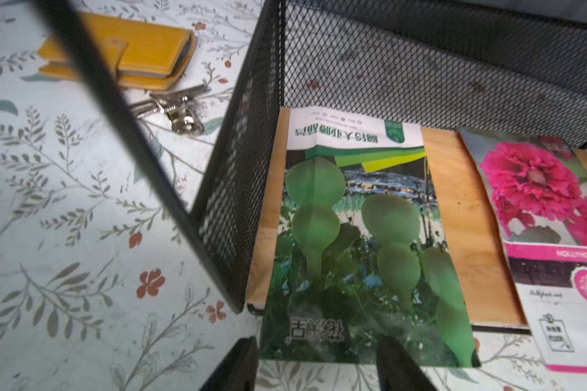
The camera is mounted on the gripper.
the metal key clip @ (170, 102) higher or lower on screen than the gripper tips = higher
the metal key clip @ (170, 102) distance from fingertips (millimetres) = 218
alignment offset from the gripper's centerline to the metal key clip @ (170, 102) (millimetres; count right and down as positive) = -124, -74
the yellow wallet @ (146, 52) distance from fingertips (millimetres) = 257
